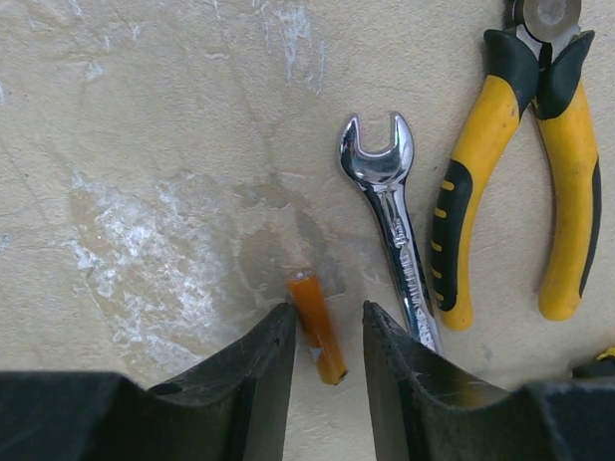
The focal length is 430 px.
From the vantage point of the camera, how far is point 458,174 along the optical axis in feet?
0.433

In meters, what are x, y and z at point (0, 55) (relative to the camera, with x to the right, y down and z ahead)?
(-0.082, -0.047, 0.121)

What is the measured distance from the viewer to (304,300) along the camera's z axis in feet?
0.482

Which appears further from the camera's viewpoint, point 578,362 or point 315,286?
point 578,362

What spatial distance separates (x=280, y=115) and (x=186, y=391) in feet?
0.286

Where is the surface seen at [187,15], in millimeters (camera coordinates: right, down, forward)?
(-33, -60, 122)

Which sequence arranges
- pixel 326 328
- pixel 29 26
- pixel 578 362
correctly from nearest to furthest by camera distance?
pixel 29 26 < pixel 326 328 < pixel 578 362

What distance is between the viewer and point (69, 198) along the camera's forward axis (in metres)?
0.133

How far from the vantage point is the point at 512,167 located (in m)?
0.145

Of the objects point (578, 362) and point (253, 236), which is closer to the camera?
point (253, 236)

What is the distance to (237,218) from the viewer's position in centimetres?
14.1

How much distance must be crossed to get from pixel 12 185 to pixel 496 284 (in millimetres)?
163

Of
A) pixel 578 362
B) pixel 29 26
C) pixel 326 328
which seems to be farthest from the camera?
pixel 578 362

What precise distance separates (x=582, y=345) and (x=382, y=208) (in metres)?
0.110

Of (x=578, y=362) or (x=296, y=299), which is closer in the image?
(x=296, y=299)

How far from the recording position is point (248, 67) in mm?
128

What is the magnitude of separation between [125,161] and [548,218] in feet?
0.474

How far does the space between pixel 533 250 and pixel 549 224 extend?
0.011 metres

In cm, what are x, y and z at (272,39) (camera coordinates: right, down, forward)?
(-1.0, -5.5, 12.6)

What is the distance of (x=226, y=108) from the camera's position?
13.0 centimetres

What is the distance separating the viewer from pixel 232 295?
0.148m

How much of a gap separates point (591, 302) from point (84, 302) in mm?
188

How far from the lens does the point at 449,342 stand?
164mm
